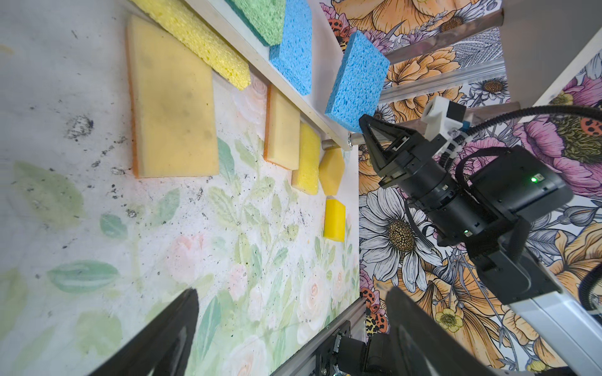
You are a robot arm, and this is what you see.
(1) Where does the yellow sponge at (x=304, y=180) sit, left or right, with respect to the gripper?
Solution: right
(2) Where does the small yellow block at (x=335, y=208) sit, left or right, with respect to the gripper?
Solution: right
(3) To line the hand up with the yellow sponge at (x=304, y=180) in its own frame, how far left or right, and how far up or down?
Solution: right 0.9 in, down 3.2 in
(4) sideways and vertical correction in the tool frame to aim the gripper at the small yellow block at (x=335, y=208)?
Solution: right 4.1 in, down 7.3 in
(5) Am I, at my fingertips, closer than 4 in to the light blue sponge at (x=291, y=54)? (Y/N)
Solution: N
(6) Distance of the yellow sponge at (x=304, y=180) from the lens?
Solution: 14.9 in
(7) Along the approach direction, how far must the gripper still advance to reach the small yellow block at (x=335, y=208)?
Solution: 13.9 in
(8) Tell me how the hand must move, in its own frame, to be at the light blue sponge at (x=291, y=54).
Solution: right 0.1 in, up 4.0 in, forward 8.6 in
